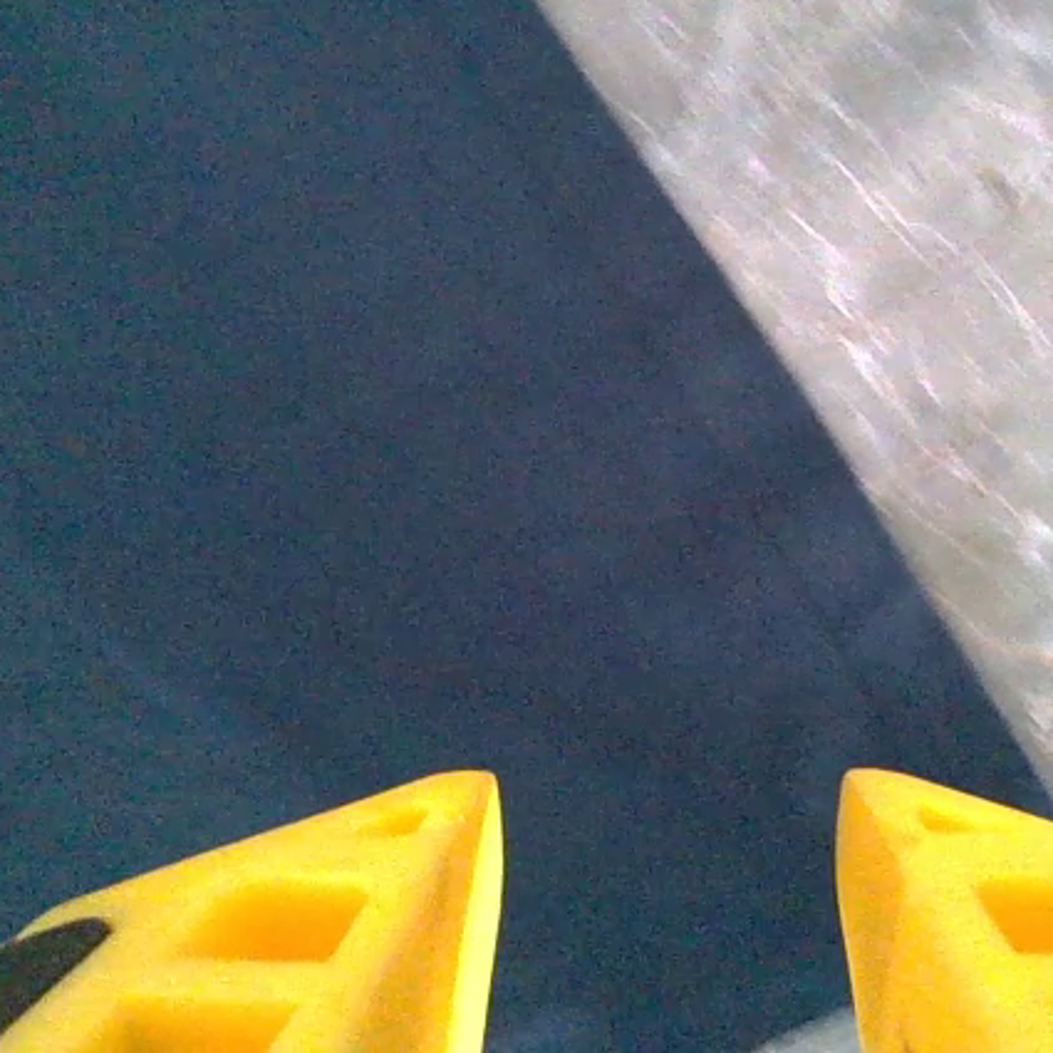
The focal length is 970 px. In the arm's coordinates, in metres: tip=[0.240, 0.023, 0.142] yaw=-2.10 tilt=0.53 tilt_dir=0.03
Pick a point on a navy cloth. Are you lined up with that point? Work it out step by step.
Navy cloth: at (340, 447)
Where the gripper would land: (844, 602)
Error right in the picture ≈ -0.130 m
Error up in the picture ≈ 0.035 m
Picture right, in the arm's axes = (cos(yaw), sin(yaw)) = (cos(-2.10), sin(-2.10)) = (-0.505, -0.863)
Picture up, in the arm's axes = (-sin(yaw), cos(yaw)) = (0.863, -0.505)
Move = error right × picture right + error up × picture up = -0.130 × (-0.505, -0.863) + 0.035 × (0.863, -0.505) = (0.096, 0.095) m
Target = tip + move = (0.240, 0.023) + (0.096, 0.095) = (0.336, 0.118) m
Length of the move = √(0.096² + 0.095²) = 0.135 m
Lined up (within 0.02 m)? 0.135 ≥ 0.02, so no
